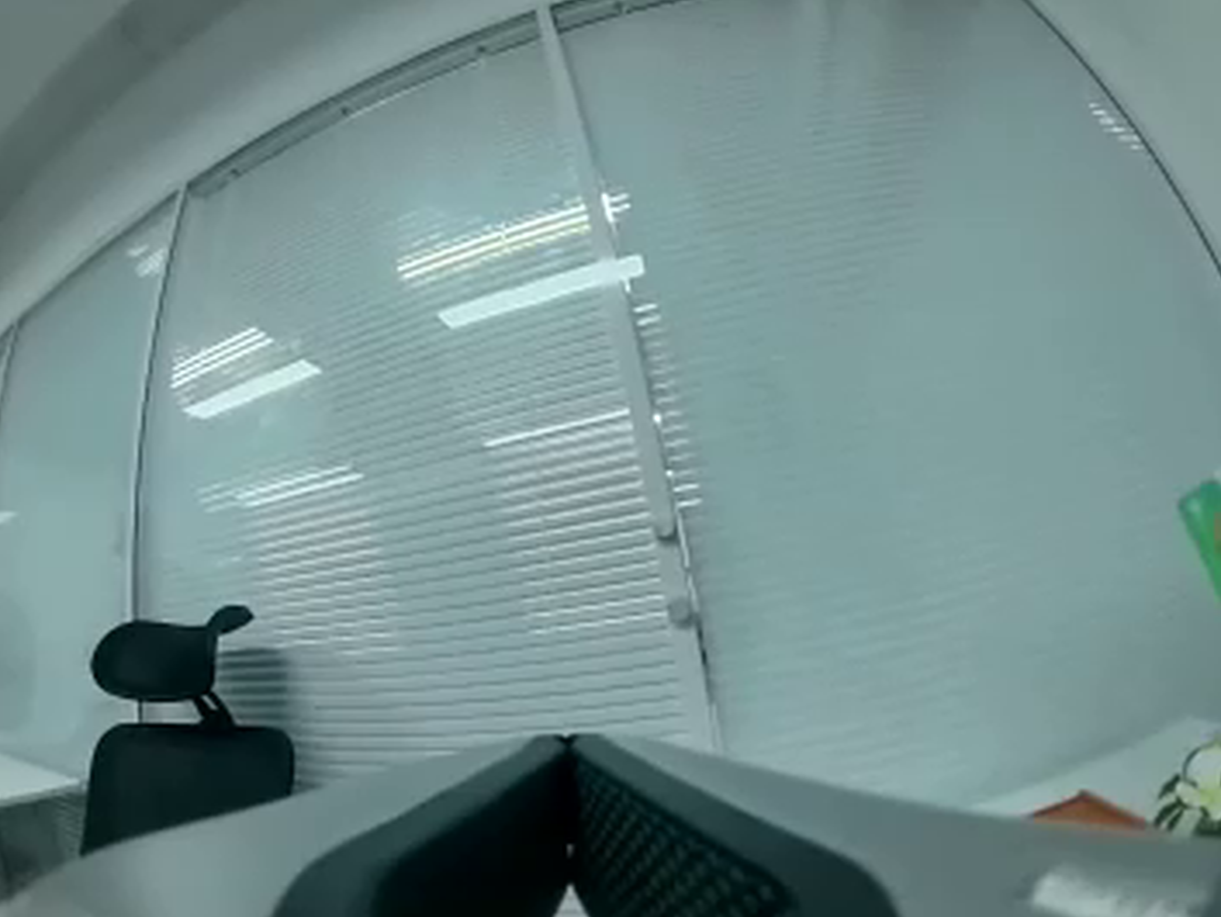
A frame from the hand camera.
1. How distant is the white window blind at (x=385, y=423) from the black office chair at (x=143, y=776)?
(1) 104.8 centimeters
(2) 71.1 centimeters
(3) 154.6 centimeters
2
